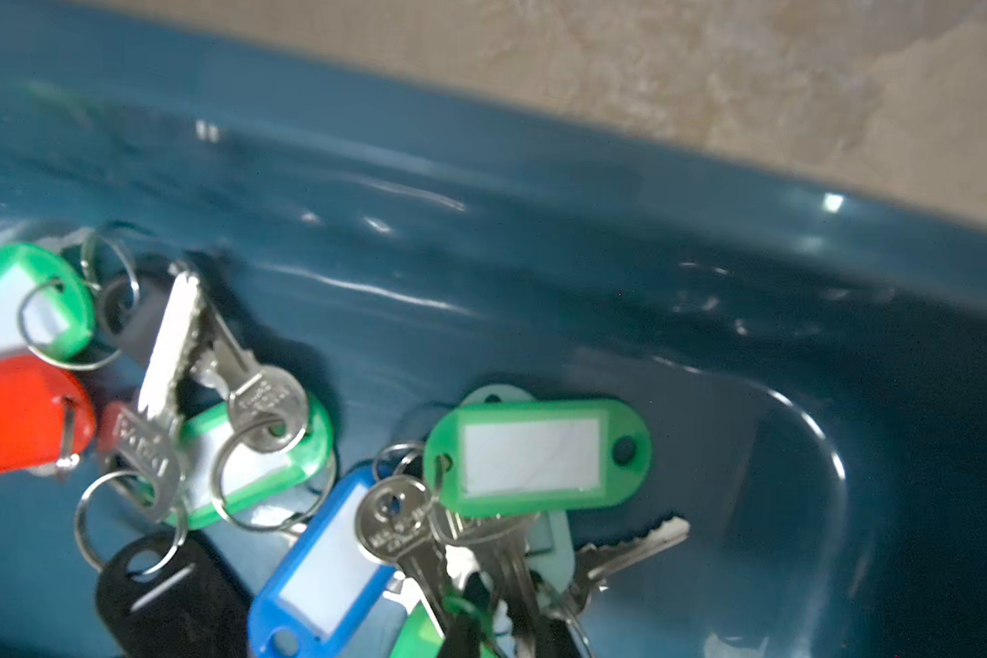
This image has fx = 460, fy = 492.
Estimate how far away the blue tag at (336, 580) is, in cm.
10.2
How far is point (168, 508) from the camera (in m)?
0.103
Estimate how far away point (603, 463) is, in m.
0.095
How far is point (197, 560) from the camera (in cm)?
10.9
